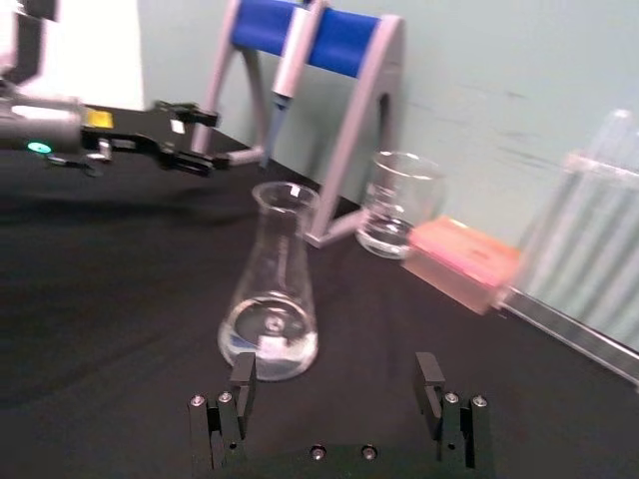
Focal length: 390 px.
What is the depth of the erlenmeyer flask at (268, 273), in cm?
31.1
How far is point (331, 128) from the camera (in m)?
0.64
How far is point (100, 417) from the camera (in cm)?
26.9
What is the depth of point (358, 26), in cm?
45.1
